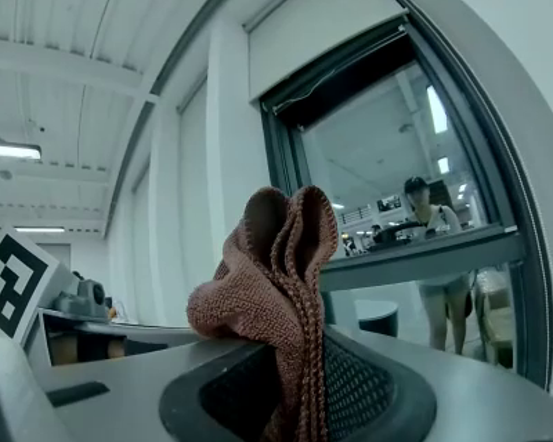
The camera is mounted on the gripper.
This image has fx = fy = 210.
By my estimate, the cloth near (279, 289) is 10 cm from the camera.
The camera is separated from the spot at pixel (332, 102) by 92 cm.
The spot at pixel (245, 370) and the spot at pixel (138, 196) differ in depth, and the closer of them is the spot at pixel (245, 370).
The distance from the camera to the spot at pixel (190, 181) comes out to 133 cm.
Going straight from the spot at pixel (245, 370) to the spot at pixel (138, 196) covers 301 cm.
